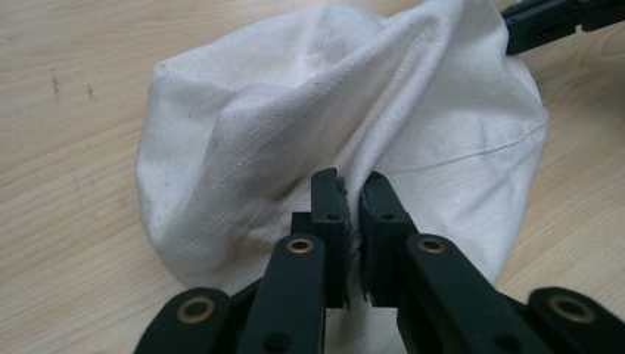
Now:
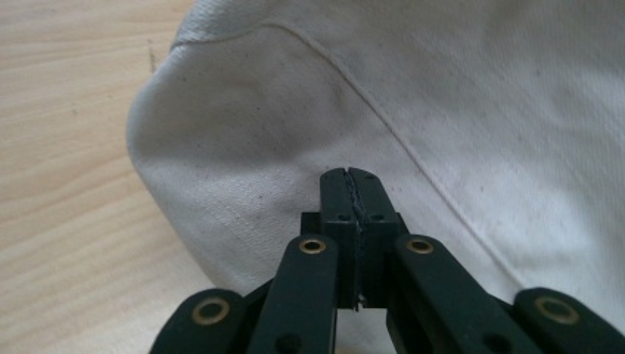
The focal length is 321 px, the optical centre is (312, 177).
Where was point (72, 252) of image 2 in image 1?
out of view
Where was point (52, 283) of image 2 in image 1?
out of view
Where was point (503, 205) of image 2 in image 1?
hidden
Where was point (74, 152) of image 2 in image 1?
out of view
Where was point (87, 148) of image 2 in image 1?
[0, 157]
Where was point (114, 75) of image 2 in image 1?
[21, 99]
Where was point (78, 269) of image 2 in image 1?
out of view
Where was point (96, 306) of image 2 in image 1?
[12, 266]
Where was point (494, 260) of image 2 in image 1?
hidden
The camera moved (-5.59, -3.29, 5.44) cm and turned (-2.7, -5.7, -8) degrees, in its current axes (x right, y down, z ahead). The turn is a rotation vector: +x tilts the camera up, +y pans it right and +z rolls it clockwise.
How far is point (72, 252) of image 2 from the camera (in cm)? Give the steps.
Same point in image 1: out of view, so can't triangulate
Estimated depth ≈ 13.2 cm
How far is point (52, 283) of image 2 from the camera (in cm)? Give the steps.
Same point in image 1: out of view, so can't triangulate
Estimated depth ≈ 12.6 cm
